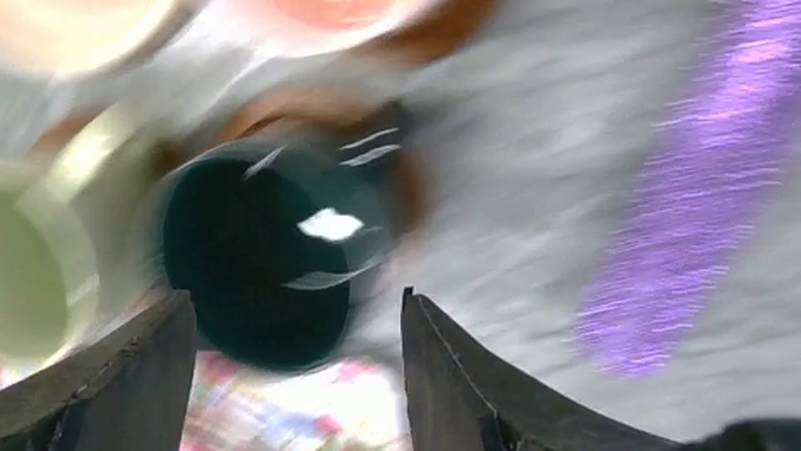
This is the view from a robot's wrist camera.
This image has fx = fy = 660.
- left shift needed to align gripper with the purple glittery microphone near (776,42)? True or false?
- false
- Forward distance along the gripper's pointing direction, fingertips to the purple glittery microphone near (776,42) (millimeters)? A rough figure will do.
- about 114 millimeters
